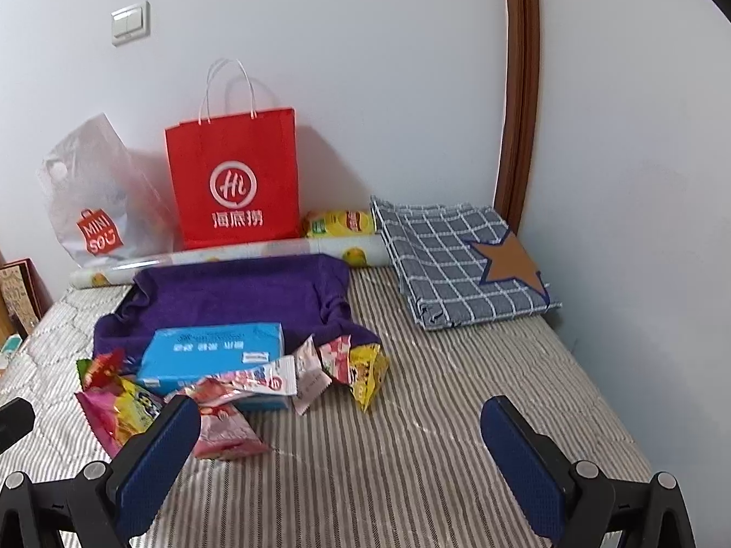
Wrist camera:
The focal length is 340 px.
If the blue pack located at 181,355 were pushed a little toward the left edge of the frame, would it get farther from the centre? yes
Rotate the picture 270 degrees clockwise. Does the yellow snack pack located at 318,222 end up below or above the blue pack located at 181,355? above
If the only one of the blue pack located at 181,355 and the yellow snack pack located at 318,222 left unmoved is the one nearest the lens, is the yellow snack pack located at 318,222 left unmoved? no
